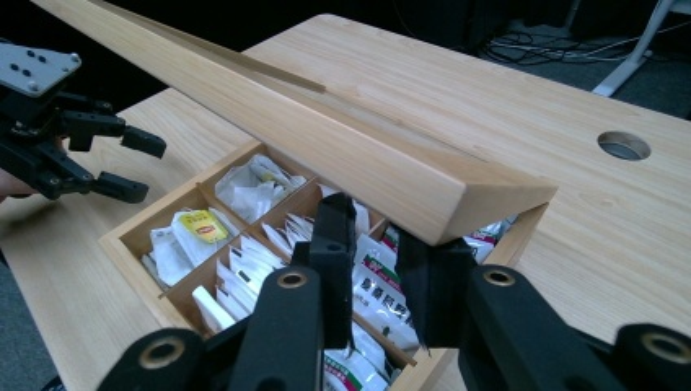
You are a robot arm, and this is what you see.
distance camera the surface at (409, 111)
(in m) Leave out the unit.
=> 0.447
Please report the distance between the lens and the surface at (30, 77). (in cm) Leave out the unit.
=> 26.3
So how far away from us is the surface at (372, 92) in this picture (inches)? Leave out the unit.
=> 19.0
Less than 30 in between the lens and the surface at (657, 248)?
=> yes
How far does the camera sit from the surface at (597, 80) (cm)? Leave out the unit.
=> 158.4
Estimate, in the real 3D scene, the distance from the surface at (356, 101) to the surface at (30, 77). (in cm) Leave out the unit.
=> 32.7
